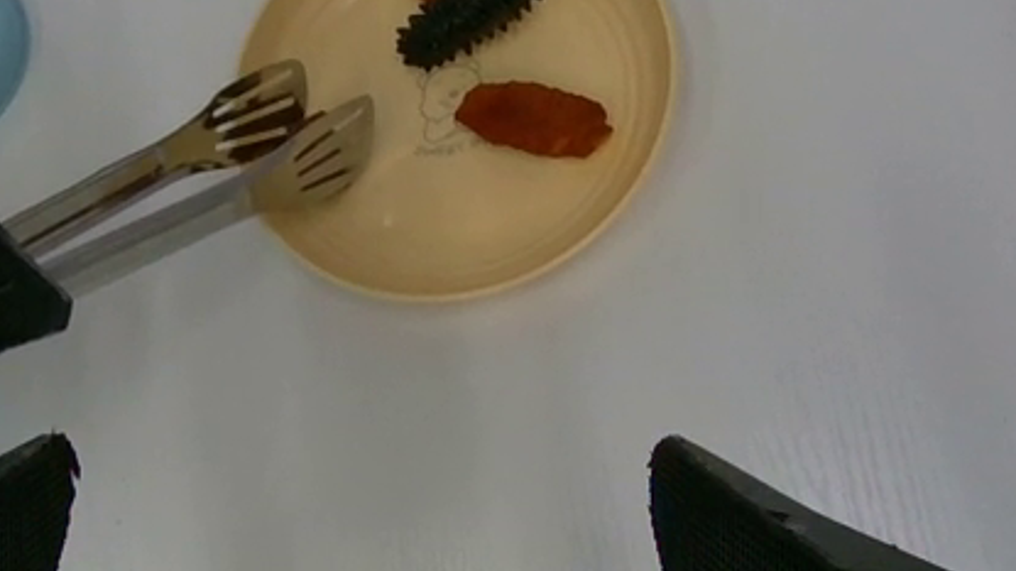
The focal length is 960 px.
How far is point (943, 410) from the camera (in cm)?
35.9
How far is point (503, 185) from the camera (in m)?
0.43
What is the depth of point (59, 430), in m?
0.46
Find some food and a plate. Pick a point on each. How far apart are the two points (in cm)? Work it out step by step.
Food: pixel (542, 121), depth ~ 41.3 cm
Plate: pixel (451, 214), depth ~ 43.0 cm
Gap in the image plane ~ 5.4 cm
Depth gap = 43.0 - 41.3 = 1.7 cm
Straight-line distance = sqrt(gap in the image plane**2 + depth gap**2) = sqrt(5.4**2 + 1.7**2) = 5.7 cm
